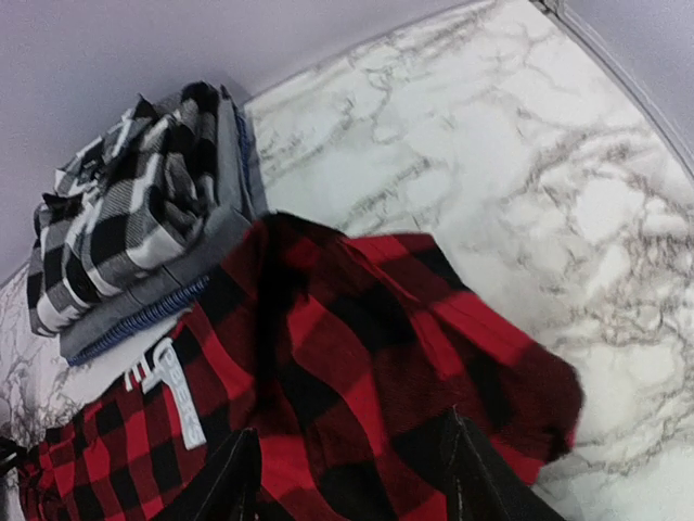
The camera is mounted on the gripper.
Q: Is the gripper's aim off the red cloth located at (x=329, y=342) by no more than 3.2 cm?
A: no
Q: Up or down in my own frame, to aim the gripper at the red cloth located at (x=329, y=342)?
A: down
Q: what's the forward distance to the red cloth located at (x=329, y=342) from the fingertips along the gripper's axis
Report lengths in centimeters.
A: about 10.7 cm
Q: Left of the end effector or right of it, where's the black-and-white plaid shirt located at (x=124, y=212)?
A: left
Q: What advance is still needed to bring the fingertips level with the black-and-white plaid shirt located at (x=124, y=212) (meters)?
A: about 0.176 m
